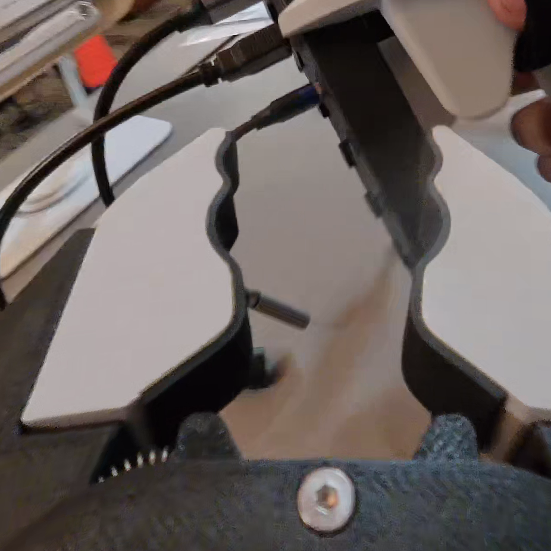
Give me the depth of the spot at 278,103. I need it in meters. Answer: 0.166 m
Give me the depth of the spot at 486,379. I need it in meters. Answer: 0.067 m
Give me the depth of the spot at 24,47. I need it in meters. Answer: 0.365 m
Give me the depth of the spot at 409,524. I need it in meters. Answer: 0.053 m
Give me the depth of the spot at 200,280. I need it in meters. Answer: 0.085 m
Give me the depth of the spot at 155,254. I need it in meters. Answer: 0.091 m
